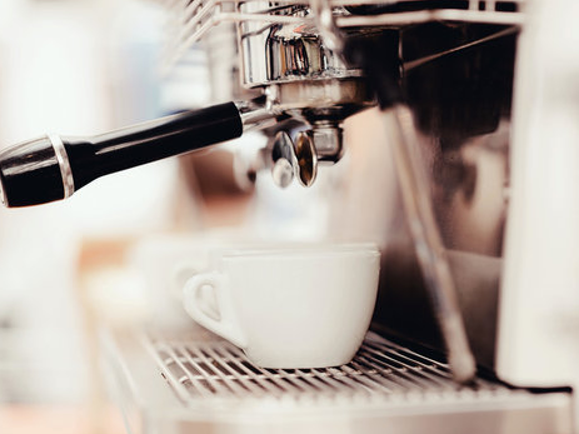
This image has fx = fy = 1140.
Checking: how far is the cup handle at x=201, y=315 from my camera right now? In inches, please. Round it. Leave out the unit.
25
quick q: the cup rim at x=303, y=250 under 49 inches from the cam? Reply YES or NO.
YES
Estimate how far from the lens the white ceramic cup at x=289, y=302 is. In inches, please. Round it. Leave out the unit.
24
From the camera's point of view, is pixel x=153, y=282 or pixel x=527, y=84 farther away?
pixel x=153, y=282
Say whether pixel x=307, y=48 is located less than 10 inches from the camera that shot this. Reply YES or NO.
NO
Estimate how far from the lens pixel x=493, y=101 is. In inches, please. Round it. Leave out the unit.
24
